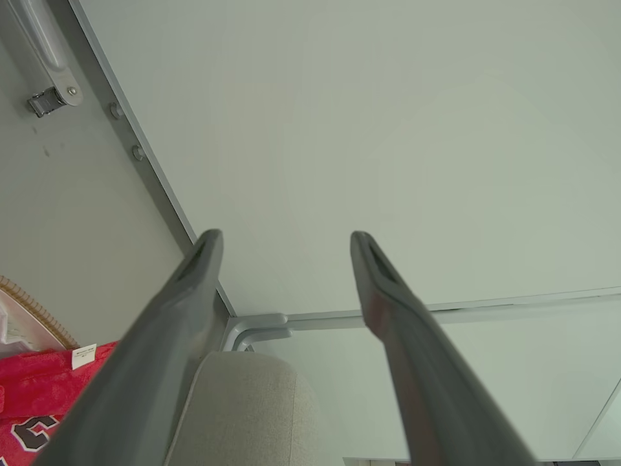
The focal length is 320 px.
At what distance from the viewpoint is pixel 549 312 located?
886mm

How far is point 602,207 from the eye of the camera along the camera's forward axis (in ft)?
2.252

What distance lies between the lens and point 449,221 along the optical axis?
736 millimetres

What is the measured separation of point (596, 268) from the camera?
0.795m

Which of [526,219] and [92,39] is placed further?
[526,219]

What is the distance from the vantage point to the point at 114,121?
65.5 centimetres

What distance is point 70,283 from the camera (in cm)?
51.4

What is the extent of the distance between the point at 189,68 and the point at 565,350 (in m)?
1.248

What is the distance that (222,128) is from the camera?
0.623 m

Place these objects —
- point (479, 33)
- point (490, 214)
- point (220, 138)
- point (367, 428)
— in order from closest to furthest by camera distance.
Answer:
1. point (479, 33)
2. point (220, 138)
3. point (490, 214)
4. point (367, 428)

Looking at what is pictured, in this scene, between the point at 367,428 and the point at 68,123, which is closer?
the point at 68,123

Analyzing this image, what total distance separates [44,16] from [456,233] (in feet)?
2.871

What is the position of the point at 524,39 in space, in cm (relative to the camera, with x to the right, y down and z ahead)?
(33.8, -30.7, 50.3)

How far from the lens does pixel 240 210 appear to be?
29.21 inches

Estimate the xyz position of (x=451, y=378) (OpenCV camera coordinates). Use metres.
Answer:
(0.026, 0.027, 0.062)

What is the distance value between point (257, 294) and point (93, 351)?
57.4cm

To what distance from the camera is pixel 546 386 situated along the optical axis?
109.1cm

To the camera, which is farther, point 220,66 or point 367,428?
point 367,428

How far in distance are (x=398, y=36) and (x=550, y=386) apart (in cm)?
120.1

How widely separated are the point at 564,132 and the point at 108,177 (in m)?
0.895

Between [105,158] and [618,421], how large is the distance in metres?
1.885

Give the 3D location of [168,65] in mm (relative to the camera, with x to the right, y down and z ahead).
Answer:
(-265, -317, 551)

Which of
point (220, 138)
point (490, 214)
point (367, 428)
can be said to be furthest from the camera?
point (367, 428)
